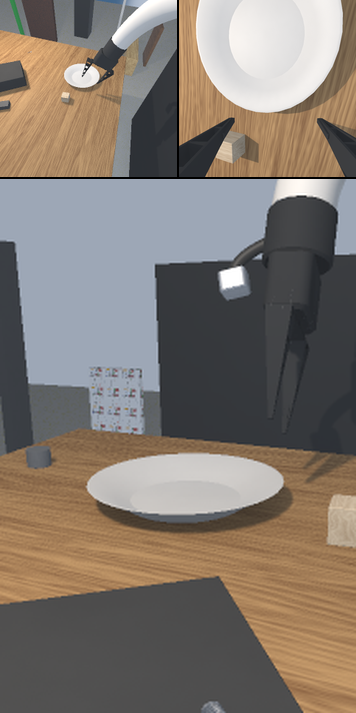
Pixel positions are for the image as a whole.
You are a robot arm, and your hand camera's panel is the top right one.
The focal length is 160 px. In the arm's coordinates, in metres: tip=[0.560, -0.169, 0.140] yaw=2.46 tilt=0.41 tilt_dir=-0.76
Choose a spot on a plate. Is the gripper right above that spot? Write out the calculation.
Plate: pixel (268, 47)
Where the gripper would land: (291, 106)
Gap right in the image: about -0.040 m
Gap up in the image: about 0.072 m
Image right, in the arm's axes = (cos(yaw), sin(yaw)) = (cos(2.46), sin(2.46)) = (-0.777, 0.630)
Image up, in the arm's axes = (-sin(yaw), cos(yaw)) = (-0.630, -0.777)
Move = gap right * image right + gap up * image up = -0.040 * (-0.777, 0.630) + 0.072 * (-0.630, -0.777) = (-0.014, -0.081) m
Goal = tip + move = (0.560, -0.169) + (-0.014, -0.081) = (0.546, -0.250) m
Distance to move = sqrt((-0.014)^2 + (-0.081)^2) = 0.082 m
Lined up (within 0.02 m)? 0.082 >= 0.02, so no
